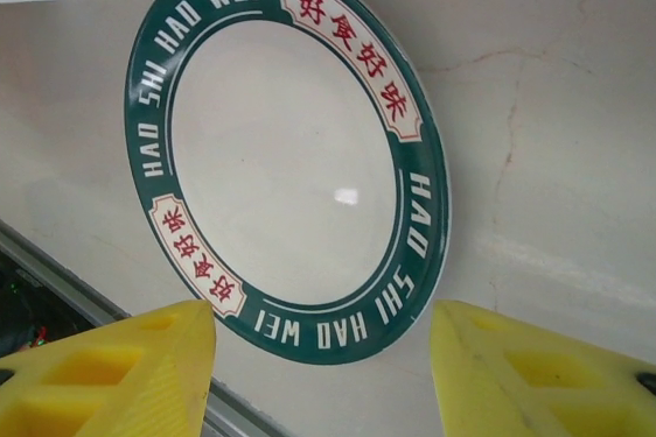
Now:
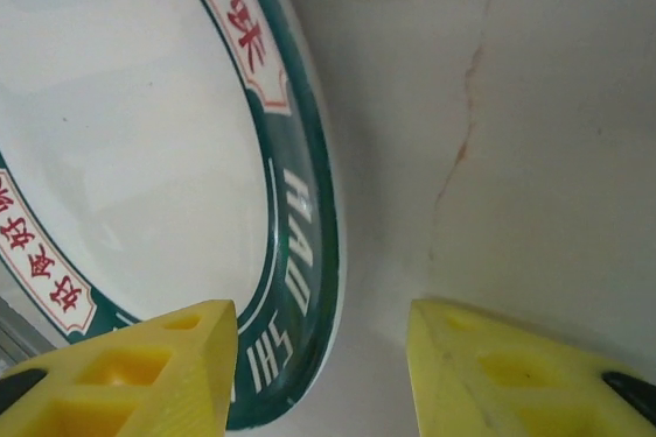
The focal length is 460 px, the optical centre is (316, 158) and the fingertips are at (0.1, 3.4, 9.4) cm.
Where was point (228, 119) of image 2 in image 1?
[371, 150]
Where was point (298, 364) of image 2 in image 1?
[417, 293]
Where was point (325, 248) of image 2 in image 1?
[440, 212]
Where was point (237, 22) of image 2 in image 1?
[387, 96]
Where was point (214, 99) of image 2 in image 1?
[362, 139]
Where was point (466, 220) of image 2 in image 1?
[513, 196]
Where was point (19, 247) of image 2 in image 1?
[187, 256]
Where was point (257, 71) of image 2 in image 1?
[397, 121]
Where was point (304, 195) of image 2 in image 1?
[425, 184]
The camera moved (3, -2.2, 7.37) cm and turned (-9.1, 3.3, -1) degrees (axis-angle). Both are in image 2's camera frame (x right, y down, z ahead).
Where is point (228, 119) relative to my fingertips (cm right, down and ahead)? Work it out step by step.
Match in image 1: (371, 150)
Lens distortion: small
With the camera's turn undone = (371, 150) rotated by (9.1, -3.3, 1) degrees = (346, 77)
Shift in x = 346 - 228 = 118 px
Pixels from centre = 346 - 316 = 30 px
Depth = (focal length × move right - pixels from centre × move ahead) / shift = (460 × 3 - 30 × 7.37) / 118 = (1380 - 221.1) / 118 = 1158.9 / 118 = 9.8 cm
Right of the camera = (x - centre x) × depth / focal length = (228 - 316) × 9.8 / 460 = -1.9 cm
Down from the camera = (y - centre y) × depth / focal length = (119 - 158) × 9.8 / 460 = -0.8 cm
Offset = (right, down, depth) - fingertips = (-1.9, -0.8, 9.8) - (0.1, 3.4, 9.4) = (-2.0, -4.2, 0.4) cm
Between the fingers? no
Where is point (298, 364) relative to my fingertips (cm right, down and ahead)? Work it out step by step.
Match in image 1: (417, 293)
Lens distortion: small
With the camera's turn undone = (417, 293) rotated by (9.1, -3.3, 1) degrees = (385, 217)
Shift in y = 217 - 364 = -147 px
Pixels from centre = 217 - 158 = 59 px
Depth = (focal length × move down - pixels from centre × move ahead) / shift = (460 × (-2.2) - 59 × 7.37) / (-147) = (-1012 - 434.83) / (-147) = -1446.83 / (-147) = 9.8 cm
Right of the camera = (x - centre x) × depth / focal length = (298 - 316) × 9.8 / 460 = -0.4 cm
Down from the camera = (y - centre y) × depth / focal length = (364 - 158) × 9.8 / 460 = 4.4 cm
Offset = (right, down, depth) - fingertips = (-0.4, 4.4, 9.8) - (0.1, 3.4, 9.4) = (-0.5, 1.0, 0.4) cm
Between the fingers? maybe
